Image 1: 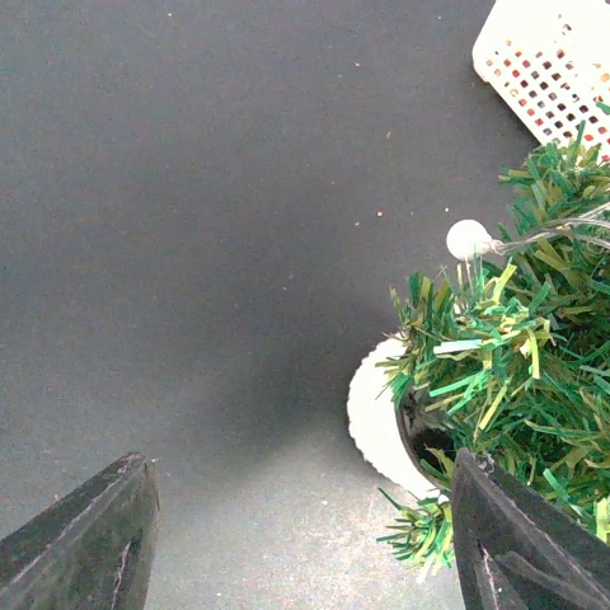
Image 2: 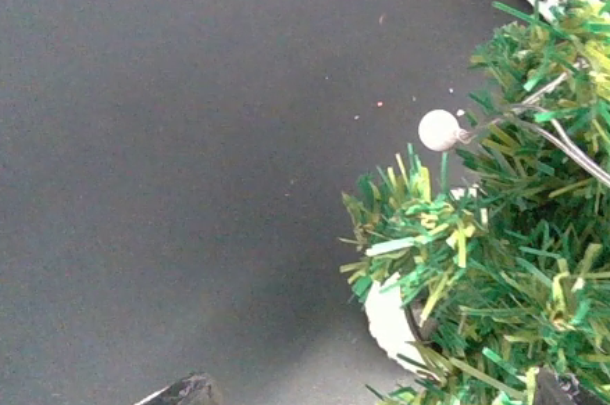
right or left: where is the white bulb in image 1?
Right.
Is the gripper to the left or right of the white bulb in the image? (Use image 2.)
Left.
